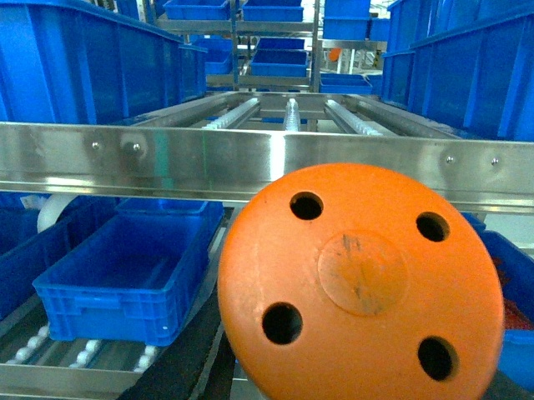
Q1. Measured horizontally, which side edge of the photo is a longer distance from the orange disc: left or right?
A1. left

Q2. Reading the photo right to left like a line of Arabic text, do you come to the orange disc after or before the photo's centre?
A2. before

